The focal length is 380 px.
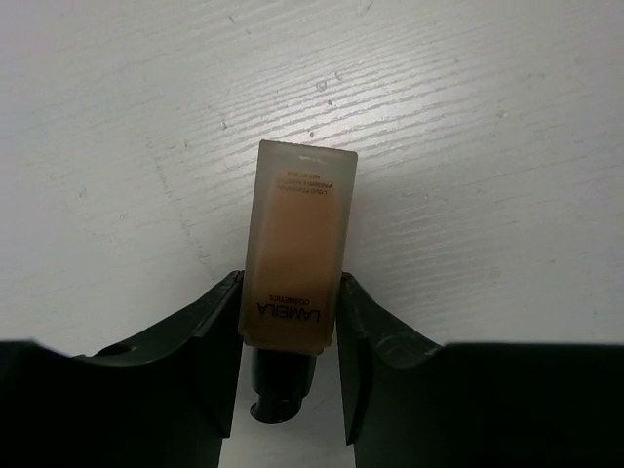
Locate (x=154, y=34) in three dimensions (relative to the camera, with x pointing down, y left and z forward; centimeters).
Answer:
(-8.1, 6.0, 15.1)

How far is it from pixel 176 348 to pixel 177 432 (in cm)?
1.5

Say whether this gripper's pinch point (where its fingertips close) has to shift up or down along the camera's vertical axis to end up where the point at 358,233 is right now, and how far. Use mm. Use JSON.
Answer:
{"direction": "up", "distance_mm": 18}

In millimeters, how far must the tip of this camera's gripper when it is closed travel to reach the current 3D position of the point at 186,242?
49

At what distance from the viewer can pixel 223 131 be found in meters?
0.15

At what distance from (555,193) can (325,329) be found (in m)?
0.11

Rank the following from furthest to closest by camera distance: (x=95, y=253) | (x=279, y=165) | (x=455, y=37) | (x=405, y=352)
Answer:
1. (x=95, y=253)
2. (x=455, y=37)
3. (x=279, y=165)
4. (x=405, y=352)

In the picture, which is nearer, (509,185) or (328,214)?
(328,214)

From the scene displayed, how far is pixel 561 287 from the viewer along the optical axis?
156 millimetres

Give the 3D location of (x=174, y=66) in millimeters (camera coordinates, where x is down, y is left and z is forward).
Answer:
(-68, 52, 152)

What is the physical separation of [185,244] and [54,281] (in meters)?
0.06

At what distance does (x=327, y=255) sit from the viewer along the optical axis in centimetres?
12.4

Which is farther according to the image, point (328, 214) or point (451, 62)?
point (451, 62)

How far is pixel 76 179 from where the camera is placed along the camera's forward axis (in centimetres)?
16.2

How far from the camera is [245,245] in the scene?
16.1 centimetres

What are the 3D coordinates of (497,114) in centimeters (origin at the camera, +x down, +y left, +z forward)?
(-4.8, -7.5, 14.7)

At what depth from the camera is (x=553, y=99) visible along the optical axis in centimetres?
14.5

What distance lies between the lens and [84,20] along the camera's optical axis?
152 millimetres

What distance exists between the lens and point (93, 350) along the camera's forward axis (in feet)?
0.57

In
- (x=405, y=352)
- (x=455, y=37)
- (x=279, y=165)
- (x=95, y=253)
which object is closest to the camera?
(x=405, y=352)

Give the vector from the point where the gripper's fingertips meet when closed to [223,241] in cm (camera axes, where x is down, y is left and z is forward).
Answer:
(-1.5, 2.9, 1.2)

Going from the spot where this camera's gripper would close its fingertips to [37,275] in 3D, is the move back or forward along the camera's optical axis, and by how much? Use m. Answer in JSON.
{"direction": "forward", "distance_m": 0.020}

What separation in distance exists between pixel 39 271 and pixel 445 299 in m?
0.18

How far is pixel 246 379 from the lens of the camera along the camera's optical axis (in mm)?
172

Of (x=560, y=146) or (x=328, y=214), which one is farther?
(x=560, y=146)

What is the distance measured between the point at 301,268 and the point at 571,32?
0.437 feet
